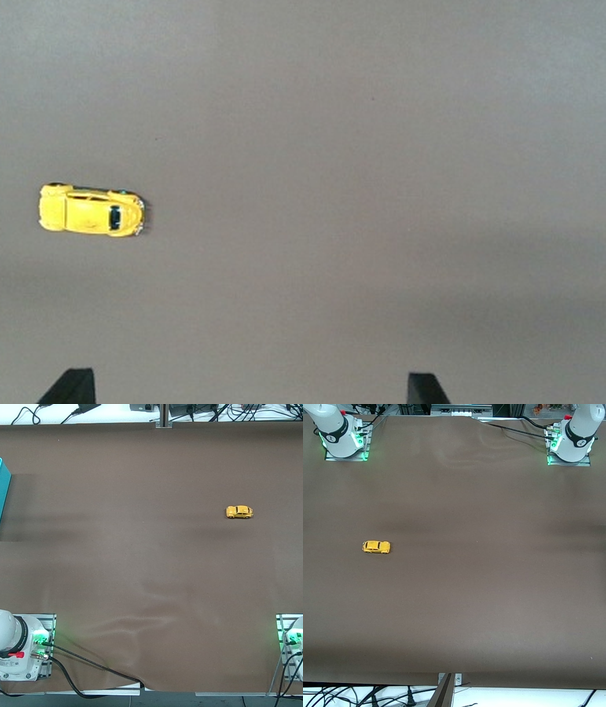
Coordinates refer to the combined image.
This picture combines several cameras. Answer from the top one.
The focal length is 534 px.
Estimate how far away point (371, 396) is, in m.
0.583
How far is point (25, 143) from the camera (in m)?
0.548
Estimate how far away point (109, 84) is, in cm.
53.6
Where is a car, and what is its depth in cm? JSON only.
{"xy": [91, 212], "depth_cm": 52.6}
